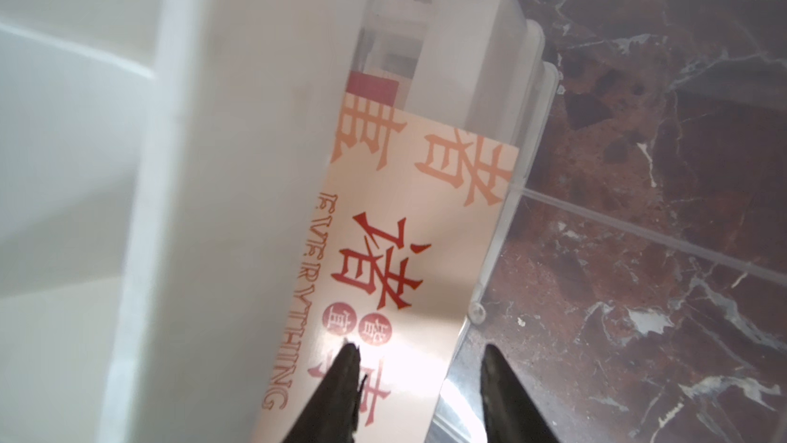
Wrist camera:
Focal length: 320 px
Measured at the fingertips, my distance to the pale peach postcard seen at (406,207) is 4.3 cm.
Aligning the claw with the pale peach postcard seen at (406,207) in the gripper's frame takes 0.4 cm to the left and 3.1 cm up.
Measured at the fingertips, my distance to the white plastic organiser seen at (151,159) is 8.2 cm.
